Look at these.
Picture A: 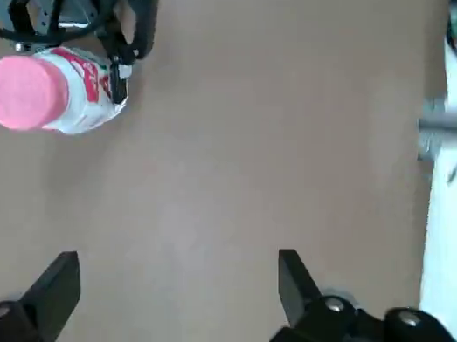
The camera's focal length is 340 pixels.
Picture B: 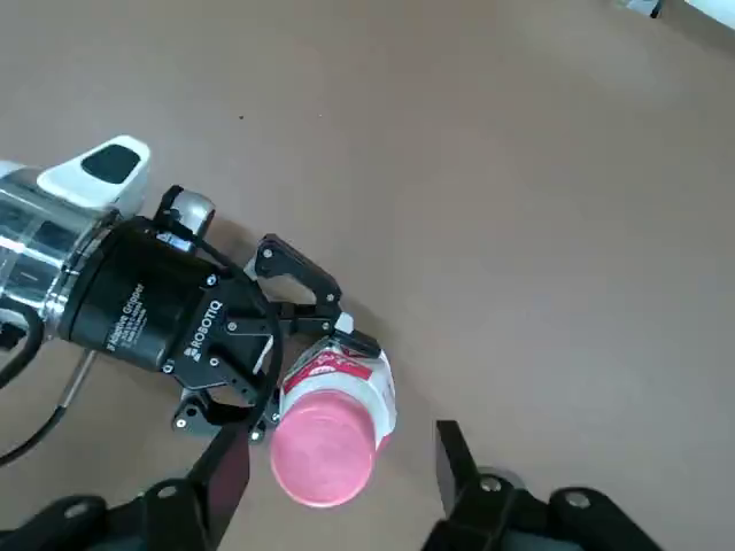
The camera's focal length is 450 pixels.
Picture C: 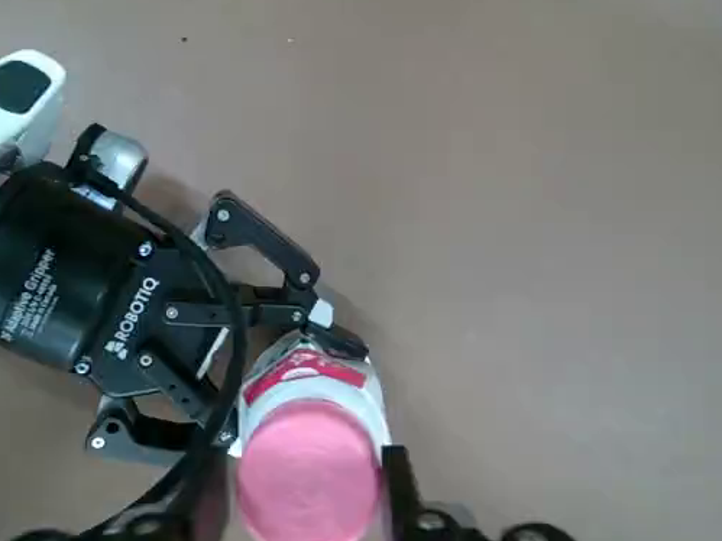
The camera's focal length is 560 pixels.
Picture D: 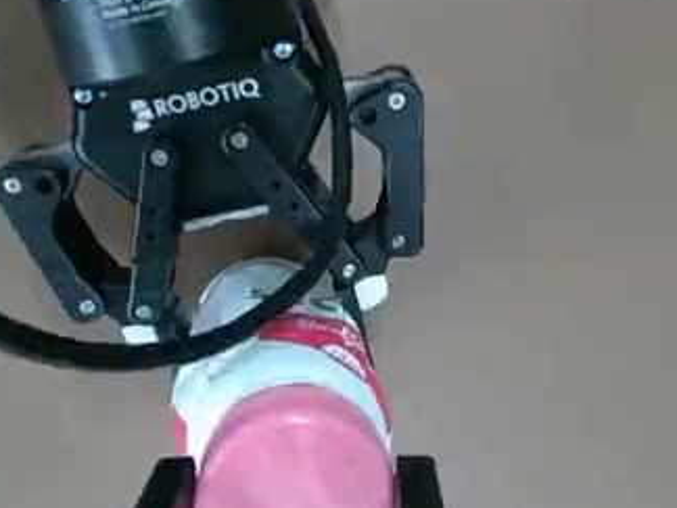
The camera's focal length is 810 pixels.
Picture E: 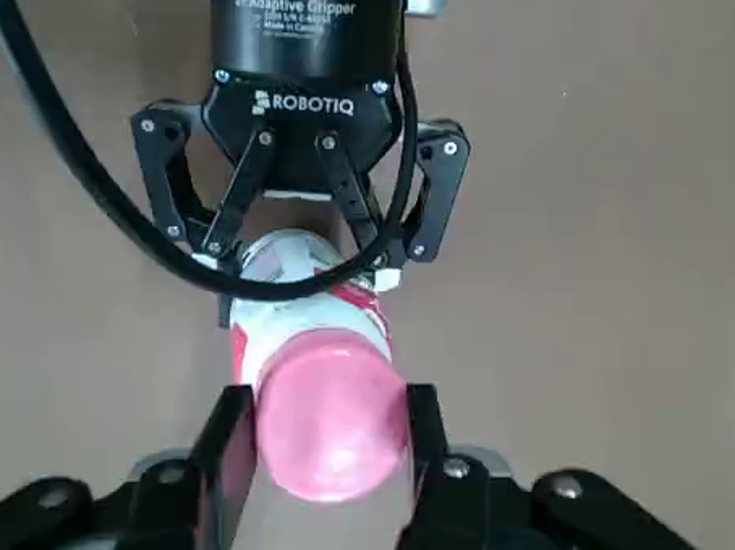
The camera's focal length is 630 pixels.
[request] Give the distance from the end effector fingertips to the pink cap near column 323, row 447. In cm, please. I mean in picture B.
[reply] About 1.5 cm from the pink cap near column 323, row 447.
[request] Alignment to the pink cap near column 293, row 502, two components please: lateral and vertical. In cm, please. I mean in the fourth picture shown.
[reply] Move the gripper 0.2 cm left and 0.4 cm down.
